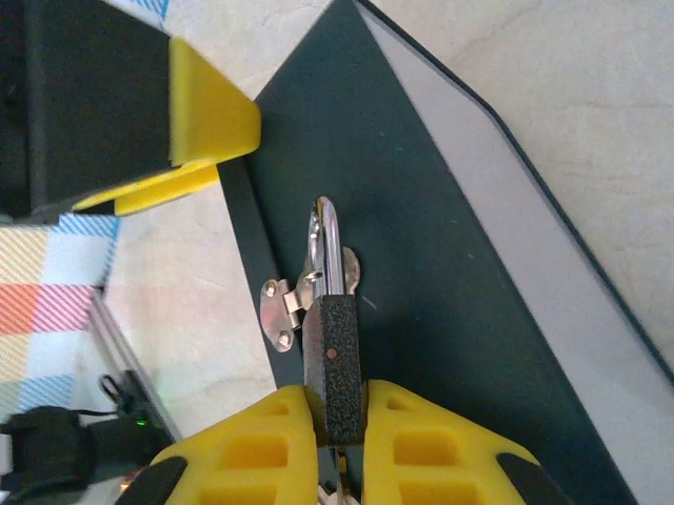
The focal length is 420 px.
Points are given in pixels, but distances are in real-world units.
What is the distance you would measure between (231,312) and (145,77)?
0.294 meters

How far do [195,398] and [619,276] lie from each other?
383 mm

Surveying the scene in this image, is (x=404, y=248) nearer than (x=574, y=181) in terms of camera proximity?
Yes

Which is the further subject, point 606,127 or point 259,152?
point 606,127

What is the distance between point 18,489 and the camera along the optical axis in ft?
1.162

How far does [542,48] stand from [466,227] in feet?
0.534

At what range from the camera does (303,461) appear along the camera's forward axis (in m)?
0.062

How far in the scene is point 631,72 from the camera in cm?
17.4

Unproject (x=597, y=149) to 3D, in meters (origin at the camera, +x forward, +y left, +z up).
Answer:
(0.181, -0.117, 0.046)

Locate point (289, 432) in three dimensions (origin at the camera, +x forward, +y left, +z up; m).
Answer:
(0.070, 0.007, -0.031)

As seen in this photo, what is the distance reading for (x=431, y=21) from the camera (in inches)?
9.76

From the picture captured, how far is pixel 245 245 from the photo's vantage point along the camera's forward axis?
0.142m

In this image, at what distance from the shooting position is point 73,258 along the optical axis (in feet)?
2.126

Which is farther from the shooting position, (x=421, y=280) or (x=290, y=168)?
(x=290, y=168)

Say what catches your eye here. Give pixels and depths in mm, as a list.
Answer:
- small metal hasp (283,310): 125 mm
- padlock (335,351): 82 mm

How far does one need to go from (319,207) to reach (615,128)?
0.151 meters

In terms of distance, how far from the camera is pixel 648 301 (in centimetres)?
16.5

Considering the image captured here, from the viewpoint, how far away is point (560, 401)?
7.7cm
